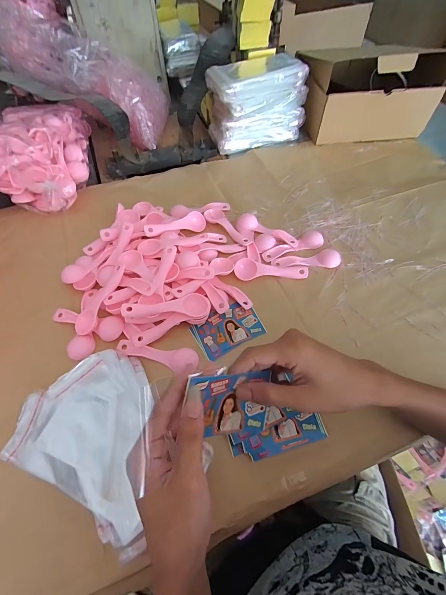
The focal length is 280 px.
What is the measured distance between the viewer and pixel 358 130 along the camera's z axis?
0.749 metres

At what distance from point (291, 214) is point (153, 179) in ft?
0.984

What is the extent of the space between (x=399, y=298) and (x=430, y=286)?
5.6cm

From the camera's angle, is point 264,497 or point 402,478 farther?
point 402,478

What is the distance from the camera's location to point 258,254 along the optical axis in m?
0.455

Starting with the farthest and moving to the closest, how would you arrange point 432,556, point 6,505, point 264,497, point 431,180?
point 432,556, point 431,180, point 6,505, point 264,497

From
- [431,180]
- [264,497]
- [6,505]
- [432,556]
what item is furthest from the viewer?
[432,556]

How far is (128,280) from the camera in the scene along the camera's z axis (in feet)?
1.324

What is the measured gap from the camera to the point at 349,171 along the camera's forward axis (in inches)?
23.54

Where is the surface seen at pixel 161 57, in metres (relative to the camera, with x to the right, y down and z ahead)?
(-0.153, -0.592, 0.687)

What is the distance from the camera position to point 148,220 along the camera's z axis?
489 millimetres

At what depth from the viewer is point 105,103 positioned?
55.7cm

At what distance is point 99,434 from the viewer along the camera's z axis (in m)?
0.309

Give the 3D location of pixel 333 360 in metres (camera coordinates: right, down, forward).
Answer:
(0.100, 0.057, 0.253)

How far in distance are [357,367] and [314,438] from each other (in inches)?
4.42

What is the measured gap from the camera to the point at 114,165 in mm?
585

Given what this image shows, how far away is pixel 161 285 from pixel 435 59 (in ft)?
2.480

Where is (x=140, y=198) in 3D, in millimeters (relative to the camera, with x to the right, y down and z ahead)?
(-167, -201, 568)

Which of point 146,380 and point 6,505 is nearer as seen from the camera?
point 146,380

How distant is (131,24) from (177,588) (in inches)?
36.16

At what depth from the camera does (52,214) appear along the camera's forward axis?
0.528 meters

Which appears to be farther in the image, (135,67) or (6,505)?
(135,67)

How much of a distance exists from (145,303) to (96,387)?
118 millimetres
